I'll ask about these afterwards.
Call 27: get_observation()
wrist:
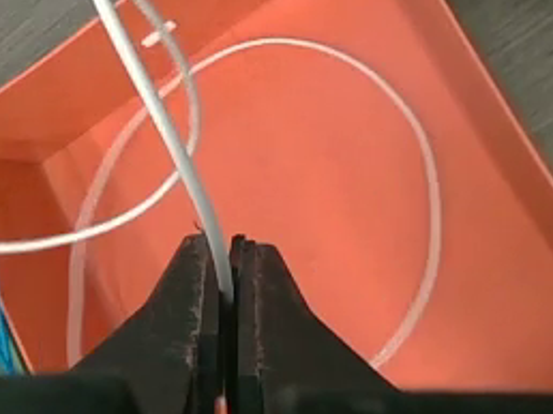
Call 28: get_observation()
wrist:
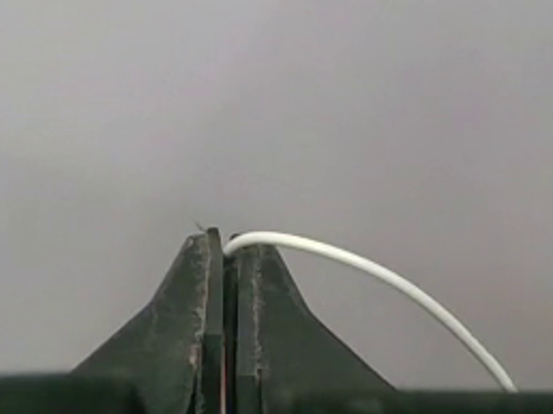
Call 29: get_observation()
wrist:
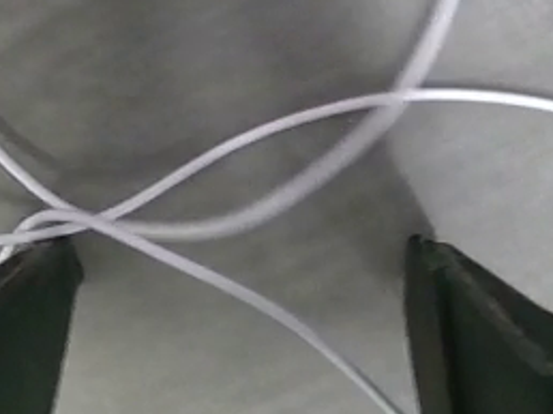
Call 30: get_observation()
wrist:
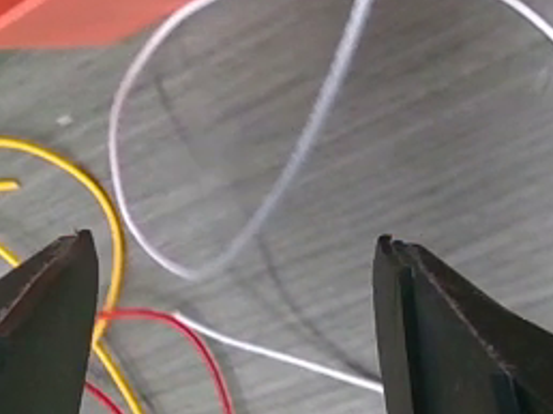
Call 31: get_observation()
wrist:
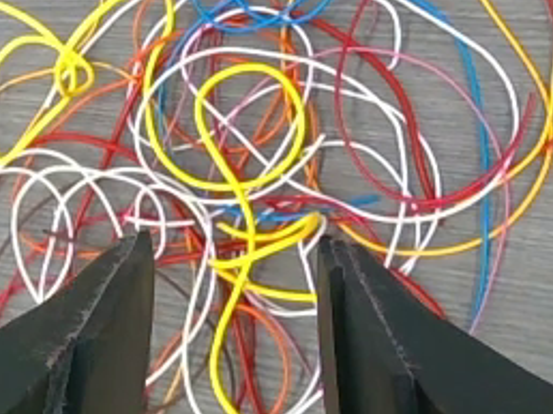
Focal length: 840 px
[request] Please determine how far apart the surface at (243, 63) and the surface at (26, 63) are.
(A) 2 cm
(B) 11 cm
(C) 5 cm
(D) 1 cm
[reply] (B) 11 cm
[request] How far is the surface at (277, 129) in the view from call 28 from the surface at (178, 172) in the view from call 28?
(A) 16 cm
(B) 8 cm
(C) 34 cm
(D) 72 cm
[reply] (B) 8 cm
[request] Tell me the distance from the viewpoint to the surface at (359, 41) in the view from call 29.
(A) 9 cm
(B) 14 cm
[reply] (B) 14 cm
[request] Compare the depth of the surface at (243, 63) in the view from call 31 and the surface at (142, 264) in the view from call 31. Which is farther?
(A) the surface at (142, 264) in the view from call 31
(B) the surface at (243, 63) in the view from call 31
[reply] (B) the surface at (243, 63) in the view from call 31
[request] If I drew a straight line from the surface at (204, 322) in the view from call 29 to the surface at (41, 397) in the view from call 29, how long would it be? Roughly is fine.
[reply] 3 cm
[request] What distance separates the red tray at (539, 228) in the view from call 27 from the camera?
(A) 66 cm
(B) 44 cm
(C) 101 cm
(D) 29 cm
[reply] (D) 29 cm
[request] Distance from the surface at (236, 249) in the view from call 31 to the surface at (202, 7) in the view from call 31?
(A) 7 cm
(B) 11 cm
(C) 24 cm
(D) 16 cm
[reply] (B) 11 cm
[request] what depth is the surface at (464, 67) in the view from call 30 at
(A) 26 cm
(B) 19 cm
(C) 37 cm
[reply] (B) 19 cm
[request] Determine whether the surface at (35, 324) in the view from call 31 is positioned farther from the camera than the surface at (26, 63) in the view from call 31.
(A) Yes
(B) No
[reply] (B) No
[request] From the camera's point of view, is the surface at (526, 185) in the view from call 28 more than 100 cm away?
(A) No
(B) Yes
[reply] (A) No
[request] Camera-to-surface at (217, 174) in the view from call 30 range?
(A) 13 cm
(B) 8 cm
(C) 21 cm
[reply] (C) 21 cm
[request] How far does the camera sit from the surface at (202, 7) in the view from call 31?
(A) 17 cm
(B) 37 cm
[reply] (B) 37 cm
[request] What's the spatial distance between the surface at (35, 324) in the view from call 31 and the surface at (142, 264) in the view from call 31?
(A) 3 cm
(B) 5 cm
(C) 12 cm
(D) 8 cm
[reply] (A) 3 cm
